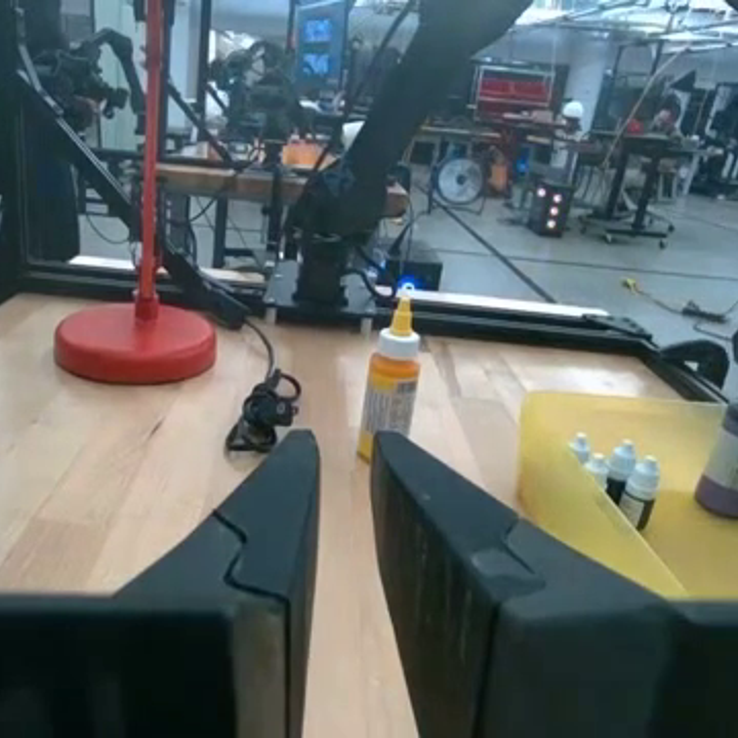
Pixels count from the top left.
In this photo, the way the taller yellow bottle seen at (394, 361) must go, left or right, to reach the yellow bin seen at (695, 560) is right.
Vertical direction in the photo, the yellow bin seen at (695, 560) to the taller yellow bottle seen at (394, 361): up.
